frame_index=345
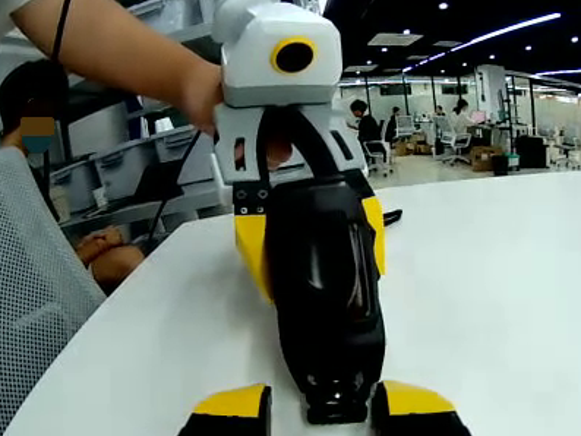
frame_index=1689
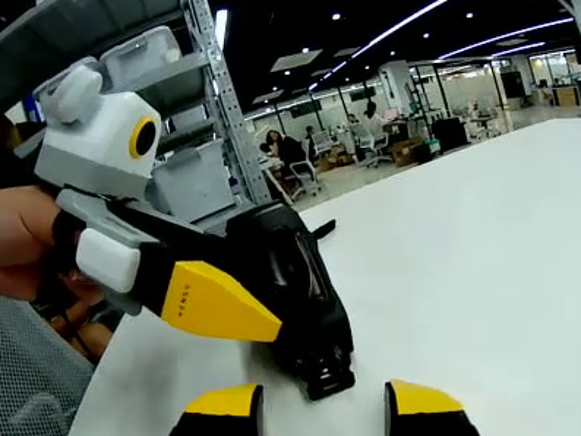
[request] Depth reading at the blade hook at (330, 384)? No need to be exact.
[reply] Somewhere near 13 cm.
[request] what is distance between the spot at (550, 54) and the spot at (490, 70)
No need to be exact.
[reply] That's roughly 147 cm.
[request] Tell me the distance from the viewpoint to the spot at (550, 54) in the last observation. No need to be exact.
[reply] The depth is 386 cm.
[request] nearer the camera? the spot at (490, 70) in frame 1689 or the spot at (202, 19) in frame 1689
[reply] The spot at (202, 19) in frame 1689 is closer.
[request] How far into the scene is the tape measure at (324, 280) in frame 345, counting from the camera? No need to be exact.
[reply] The camera is 11 cm from the tape measure at (324, 280) in frame 345.
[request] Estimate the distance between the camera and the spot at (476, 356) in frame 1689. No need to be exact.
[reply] The depth is 11 cm.
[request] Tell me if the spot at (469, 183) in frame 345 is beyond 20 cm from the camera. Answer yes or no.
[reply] Yes.
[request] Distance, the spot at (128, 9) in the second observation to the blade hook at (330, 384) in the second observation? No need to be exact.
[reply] Looks like 166 cm.
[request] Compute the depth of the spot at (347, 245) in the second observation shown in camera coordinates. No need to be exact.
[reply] Around 31 cm.
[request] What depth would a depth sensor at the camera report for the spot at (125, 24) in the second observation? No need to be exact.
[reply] The depth is 120 cm.
